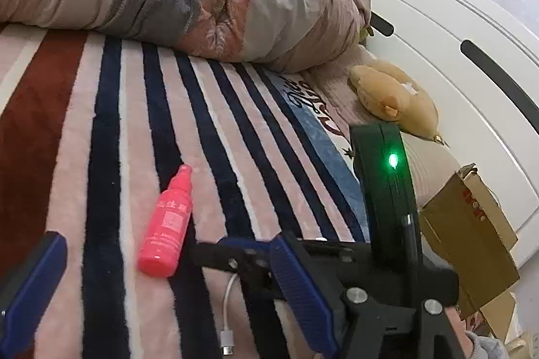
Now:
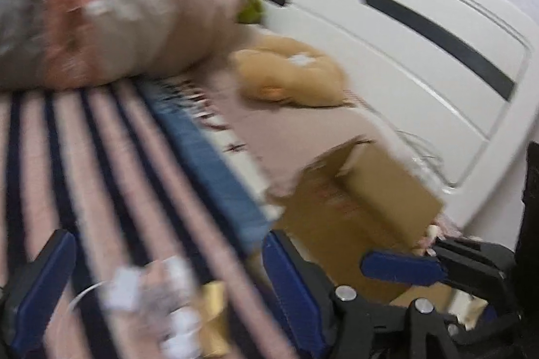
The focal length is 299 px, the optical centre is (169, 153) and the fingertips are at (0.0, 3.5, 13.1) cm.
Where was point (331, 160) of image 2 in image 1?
[452, 182]
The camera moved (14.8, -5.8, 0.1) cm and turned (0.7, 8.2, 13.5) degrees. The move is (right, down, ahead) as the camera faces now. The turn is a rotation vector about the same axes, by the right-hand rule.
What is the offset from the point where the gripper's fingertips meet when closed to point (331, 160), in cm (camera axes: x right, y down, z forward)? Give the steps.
Same point in image 1: (452, 182)
Lens distortion: too large to triangulate
Depth ≈ 28.0 cm
Right of the camera ≈ 16.9 cm
Down from the camera ≈ 0.8 cm
From the fingertips = (right, down, depth) − fingertips = (16.9, 0.8, 28.0) − (0.0, 3.5, 13.1) = (16.9, -2.7, 14.9) cm
Is that point where the fingertips would close? no
